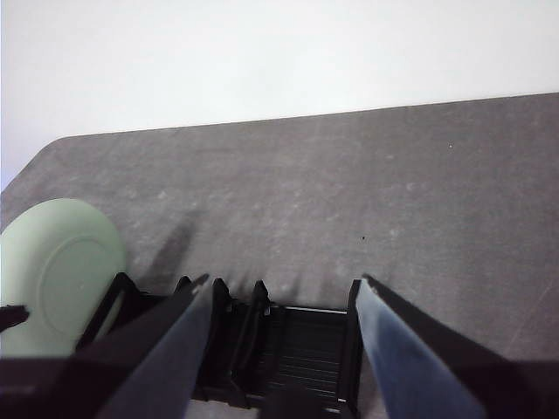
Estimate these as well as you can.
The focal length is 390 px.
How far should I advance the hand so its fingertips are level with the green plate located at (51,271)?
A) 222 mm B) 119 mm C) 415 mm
A
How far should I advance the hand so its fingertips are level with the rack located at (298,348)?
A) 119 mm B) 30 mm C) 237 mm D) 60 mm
C
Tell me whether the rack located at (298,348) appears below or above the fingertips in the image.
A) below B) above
A
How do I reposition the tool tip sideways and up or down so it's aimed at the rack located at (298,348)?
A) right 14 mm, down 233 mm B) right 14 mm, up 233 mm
A
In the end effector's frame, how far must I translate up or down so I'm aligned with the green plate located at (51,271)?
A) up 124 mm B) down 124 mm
B
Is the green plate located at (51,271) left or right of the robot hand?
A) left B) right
A
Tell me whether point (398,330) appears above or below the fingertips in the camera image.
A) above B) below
B
